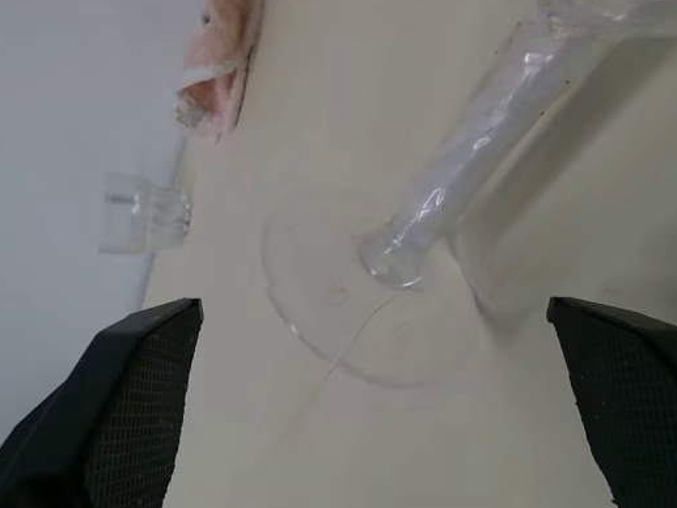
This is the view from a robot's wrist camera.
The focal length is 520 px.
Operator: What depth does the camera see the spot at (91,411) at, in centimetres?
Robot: 5.9 centimetres
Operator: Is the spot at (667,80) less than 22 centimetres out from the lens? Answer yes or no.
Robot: Yes
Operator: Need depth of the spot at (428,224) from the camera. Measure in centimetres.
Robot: 15.2 centimetres
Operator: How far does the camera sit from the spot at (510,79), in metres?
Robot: 0.115 metres
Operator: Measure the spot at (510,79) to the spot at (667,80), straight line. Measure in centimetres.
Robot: 3.3 centimetres
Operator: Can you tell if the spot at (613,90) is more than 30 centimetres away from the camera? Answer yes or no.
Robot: No
